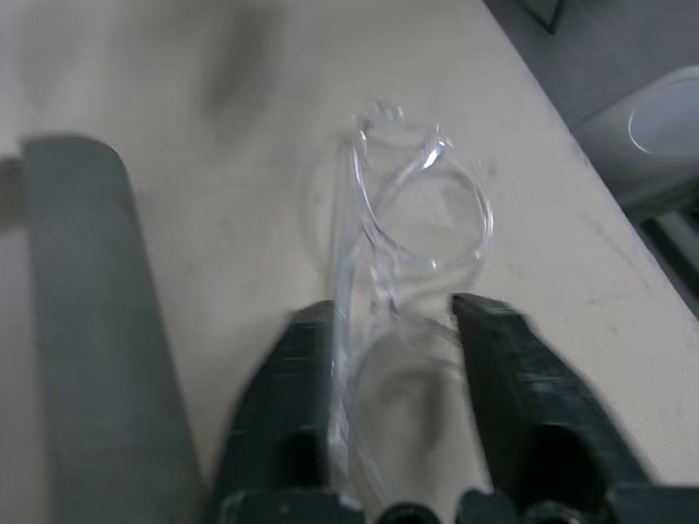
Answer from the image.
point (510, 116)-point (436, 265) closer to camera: point (436, 265)
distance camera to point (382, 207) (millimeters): 134
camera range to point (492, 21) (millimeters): 164
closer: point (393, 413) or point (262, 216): point (393, 413)
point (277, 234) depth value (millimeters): 131
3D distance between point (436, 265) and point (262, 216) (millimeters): 54
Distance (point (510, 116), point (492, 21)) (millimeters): 46
